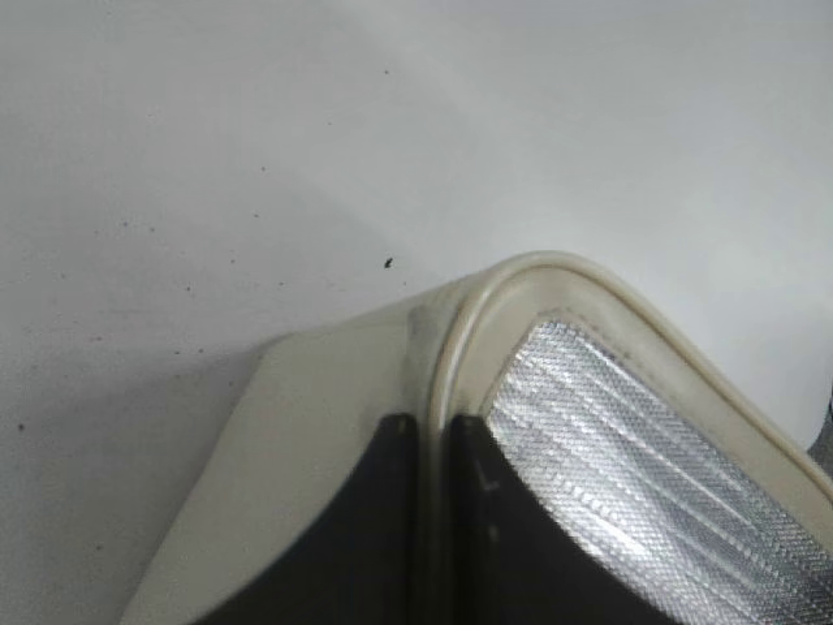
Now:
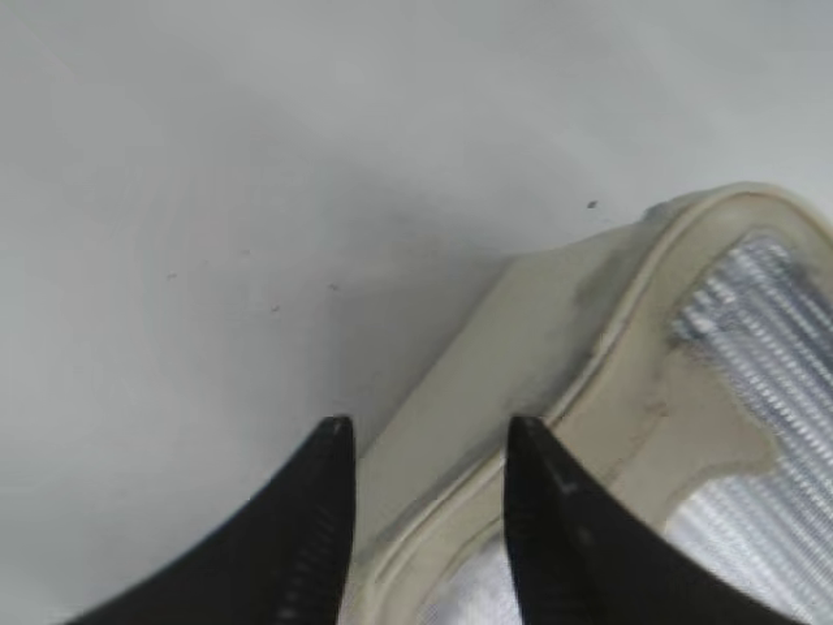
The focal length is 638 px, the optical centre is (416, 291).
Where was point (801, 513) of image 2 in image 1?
out of view
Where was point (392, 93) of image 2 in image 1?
[81, 137]
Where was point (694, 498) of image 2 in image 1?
out of view
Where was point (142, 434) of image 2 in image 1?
out of view
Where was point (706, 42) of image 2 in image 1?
[476, 71]
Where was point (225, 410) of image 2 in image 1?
out of view
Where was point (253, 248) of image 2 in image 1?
out of view
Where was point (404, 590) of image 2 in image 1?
out of view
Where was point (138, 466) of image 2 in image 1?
out of view
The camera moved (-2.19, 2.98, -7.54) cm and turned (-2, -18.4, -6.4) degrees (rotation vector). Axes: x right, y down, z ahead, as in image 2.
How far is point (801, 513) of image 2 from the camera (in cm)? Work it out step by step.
Same point in image 1: out of view, so can't triangulate
Estimated depth ≈ 18.9 cm
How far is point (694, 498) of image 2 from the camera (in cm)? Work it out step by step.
Same point in image 1: out of view, so can't triangulate
Estimated depth ≈ 18.7 cm
